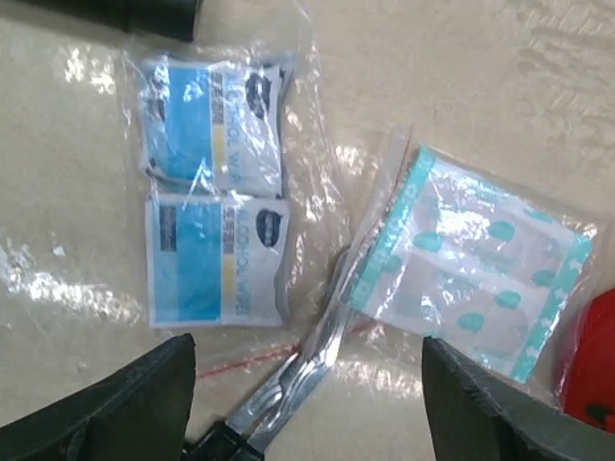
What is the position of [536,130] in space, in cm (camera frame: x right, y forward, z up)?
(9.4, 20.9, 4.1)

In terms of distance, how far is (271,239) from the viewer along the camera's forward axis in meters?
0.189

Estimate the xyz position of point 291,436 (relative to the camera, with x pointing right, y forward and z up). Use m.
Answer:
(-0.006, 0.204, -0.083)

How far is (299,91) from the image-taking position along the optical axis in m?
0.195

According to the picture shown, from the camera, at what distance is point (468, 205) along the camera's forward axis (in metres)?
0.204

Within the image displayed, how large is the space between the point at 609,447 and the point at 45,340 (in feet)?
0.598

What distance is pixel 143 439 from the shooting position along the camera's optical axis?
0.106 metres

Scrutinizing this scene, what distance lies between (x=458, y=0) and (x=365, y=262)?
10.7 cm

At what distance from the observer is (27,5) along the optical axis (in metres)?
0.181

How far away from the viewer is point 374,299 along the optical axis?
20.2 cm

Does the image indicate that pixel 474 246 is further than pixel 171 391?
Yes

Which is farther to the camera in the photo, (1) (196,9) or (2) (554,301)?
(2) (554,301)

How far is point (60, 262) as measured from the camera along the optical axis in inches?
7.38

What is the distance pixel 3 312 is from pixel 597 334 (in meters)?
0.225

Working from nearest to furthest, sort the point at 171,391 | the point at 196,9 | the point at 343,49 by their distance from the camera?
the point at 171,391, the point at 196,9, the point at 343,49

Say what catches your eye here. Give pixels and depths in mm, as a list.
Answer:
- plaster packet [480,259]: 208 mm

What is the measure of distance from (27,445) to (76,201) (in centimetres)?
12.6

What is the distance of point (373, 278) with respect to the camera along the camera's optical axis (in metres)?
0.201
